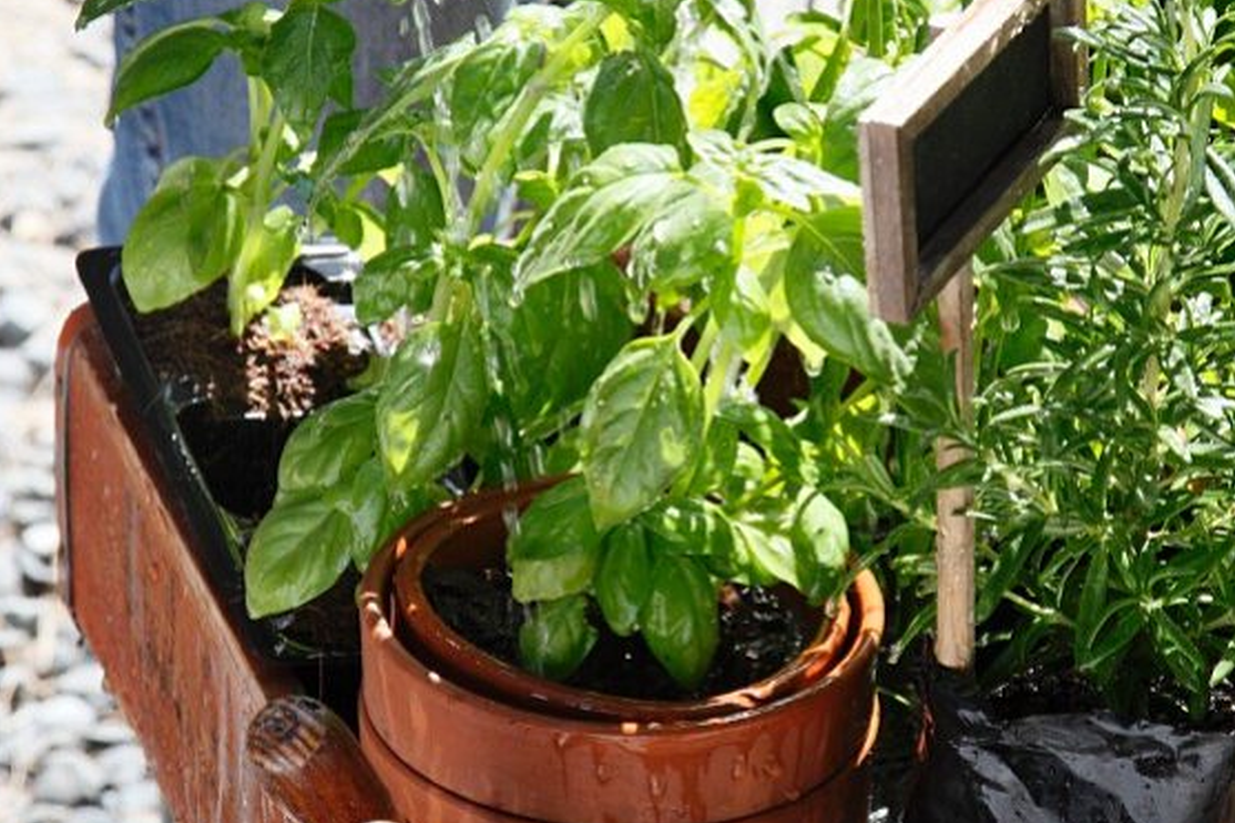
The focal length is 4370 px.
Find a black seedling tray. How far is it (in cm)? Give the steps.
Position in the image: (194, 478)
Opposite edges: (100, 245), (331, 697)
Span in the image = sqrt((331 - 100)**2 + (697 - 245)**2) = 508 px
Physical span ~ 16.5 cm
Distance from the camera = focal length * physical span / span in the image = 4370 * 16.5 / 508 = 141.9 cm
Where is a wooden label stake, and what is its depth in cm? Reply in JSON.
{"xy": [967, 189], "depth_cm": 114.6}
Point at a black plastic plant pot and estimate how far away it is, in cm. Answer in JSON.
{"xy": [1120, 817], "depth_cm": 122.4}
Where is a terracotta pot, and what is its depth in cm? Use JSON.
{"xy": [624, 799], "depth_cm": 122.0}
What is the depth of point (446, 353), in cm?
126.1
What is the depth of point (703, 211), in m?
1.176
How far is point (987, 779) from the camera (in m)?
1.231
